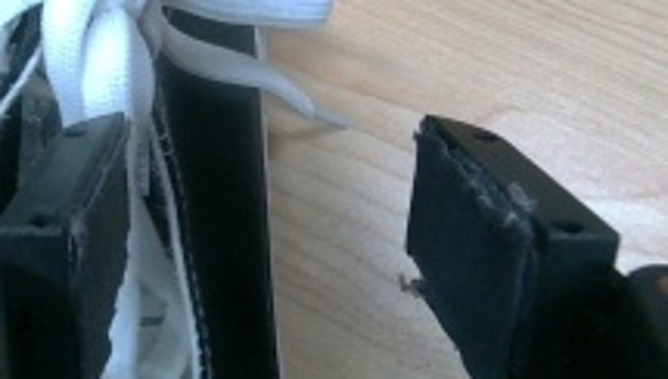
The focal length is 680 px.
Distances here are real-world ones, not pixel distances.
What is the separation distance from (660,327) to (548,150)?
5.92 inches

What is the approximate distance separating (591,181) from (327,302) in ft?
0.284

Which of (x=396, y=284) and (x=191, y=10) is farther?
(x=396, y=284)

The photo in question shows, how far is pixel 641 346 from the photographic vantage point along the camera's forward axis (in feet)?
0.235

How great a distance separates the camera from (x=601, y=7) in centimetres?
23.6

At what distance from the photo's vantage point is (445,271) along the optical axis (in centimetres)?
9.8

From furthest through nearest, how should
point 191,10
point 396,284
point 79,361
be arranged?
point 396,284
point 191,10
point 79,361

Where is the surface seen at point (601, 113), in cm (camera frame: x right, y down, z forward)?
(7.9, -2.4, 22.3)

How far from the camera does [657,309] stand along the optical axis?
7.4 cm

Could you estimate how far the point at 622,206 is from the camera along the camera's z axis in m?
0.214

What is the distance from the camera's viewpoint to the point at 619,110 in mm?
224

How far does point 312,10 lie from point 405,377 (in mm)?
99

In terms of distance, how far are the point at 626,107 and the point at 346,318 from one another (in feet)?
0.360

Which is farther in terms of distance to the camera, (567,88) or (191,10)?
(567,88)

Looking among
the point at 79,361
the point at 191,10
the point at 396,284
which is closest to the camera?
the point at 79,361

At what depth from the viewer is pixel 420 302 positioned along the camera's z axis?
0.641 feet

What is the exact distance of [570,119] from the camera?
0.221 metres

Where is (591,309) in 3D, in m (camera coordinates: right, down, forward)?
(0.027, 0.013, 0.081)

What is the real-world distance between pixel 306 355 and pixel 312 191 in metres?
0.046

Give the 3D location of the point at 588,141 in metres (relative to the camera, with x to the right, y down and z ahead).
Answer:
(0.074, -0.015, 0.219)

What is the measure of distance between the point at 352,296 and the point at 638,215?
8.7 cm

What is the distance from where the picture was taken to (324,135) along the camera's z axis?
20.6cm

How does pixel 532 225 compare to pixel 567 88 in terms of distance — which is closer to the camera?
pixel 532 225
